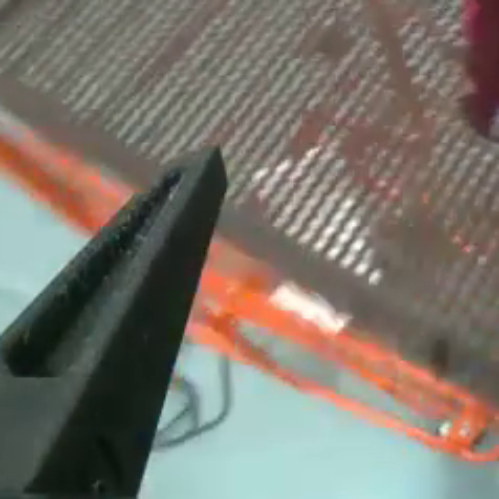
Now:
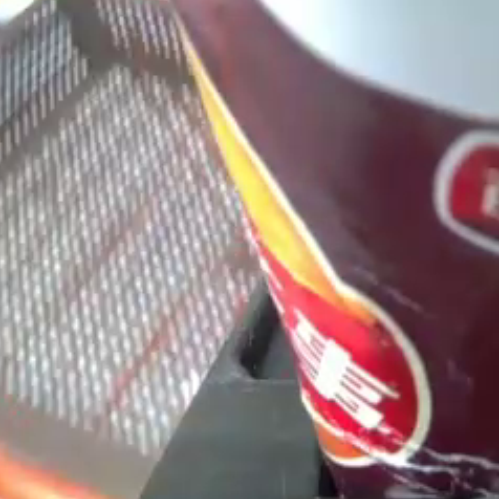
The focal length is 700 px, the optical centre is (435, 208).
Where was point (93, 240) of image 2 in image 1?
[188, 12]
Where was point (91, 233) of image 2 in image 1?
[186, 5]
